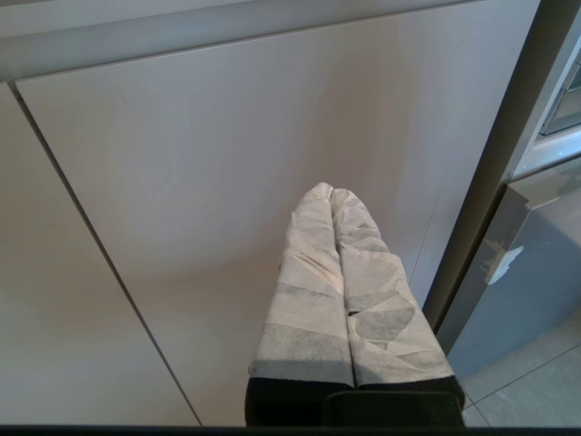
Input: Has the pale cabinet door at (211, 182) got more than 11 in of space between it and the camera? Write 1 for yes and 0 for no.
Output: 1
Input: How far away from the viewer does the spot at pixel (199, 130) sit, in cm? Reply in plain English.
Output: In camera coordinates, the spot at pixel (199, 130) has a depth of 37.1 cm.
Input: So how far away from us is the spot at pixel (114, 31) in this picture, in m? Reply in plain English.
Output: Looking through the camera, the spot at pixel (114, 31) is about 0.300 m away.
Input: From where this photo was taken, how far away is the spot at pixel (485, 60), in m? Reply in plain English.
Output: From where the picture was taken, the spot at pixel (485, 60) is about 0.471 m away.
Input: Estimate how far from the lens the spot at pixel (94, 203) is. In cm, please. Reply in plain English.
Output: From where the picture was taken, the spot at pixel (94, 203) is about 37.6 cm away.
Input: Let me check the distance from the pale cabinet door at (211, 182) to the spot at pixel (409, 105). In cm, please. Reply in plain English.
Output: The estimated distance from the spot at pixel (409, 105) to the pale cabinet door at (211, 182) is 24.5 cm.
